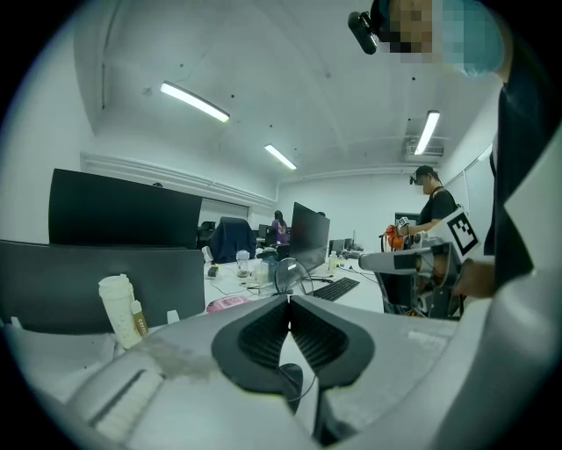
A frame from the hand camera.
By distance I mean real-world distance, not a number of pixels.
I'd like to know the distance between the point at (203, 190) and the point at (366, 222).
383 cm

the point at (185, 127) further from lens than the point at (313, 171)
No

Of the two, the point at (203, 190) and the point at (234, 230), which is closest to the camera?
The point at (234, 230) is nearer.

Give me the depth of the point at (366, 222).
Approximately 279 cm.

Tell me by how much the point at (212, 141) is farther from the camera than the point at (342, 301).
The point at (212, 141) is 207 cm farther back.

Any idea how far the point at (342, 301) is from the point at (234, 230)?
They're about 108 cm apart.

